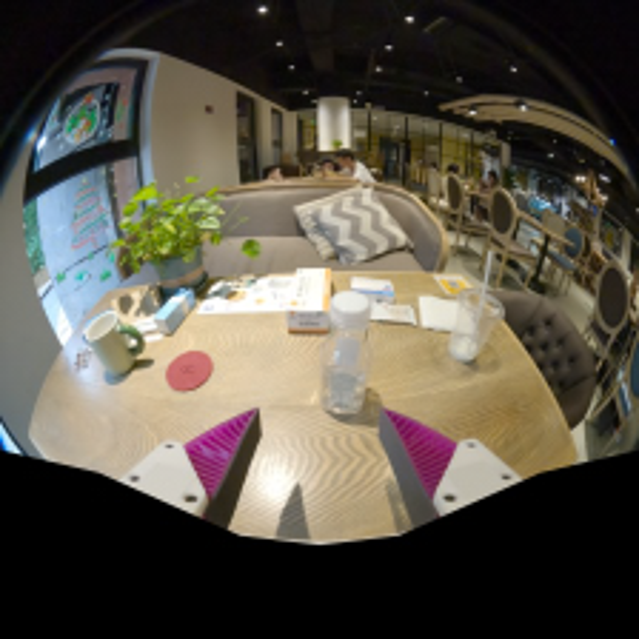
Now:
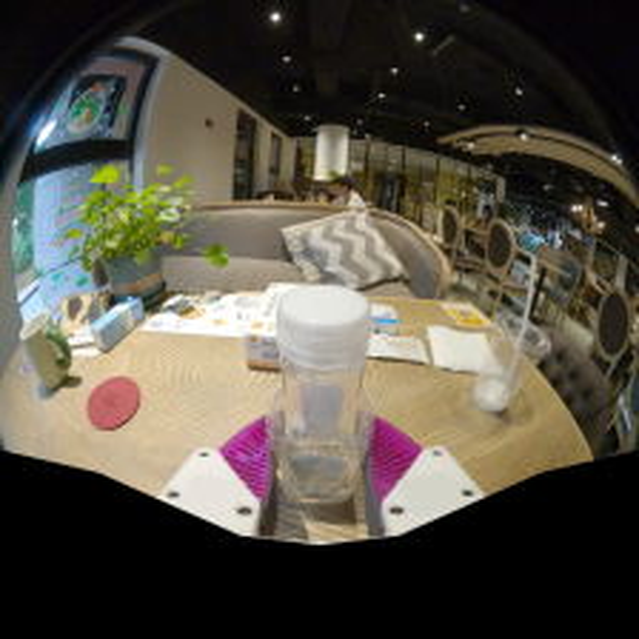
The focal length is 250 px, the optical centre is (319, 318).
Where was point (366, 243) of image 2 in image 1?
[372, 218]
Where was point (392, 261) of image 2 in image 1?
[397, 232]
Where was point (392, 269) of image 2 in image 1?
[397, 240]
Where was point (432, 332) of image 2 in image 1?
[422, 300]
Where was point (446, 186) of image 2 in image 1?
[451, 150]
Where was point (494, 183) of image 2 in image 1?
[499, 149]
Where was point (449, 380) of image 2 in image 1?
[431, 337]
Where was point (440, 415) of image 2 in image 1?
[421, 360]
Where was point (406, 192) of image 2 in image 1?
[412, 156]
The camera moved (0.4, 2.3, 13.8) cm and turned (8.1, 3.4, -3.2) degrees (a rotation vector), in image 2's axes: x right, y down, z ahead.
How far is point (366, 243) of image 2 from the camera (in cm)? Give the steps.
Same point in image 1: (372, 218)
Lens distortion: too large to triangulate
Depth by eye: about 112.1 cm
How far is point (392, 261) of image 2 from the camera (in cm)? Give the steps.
Same point in image 1: (397, 232)
Lens distortion: too large to triangulate
Depth by eye: about 114.0 cm
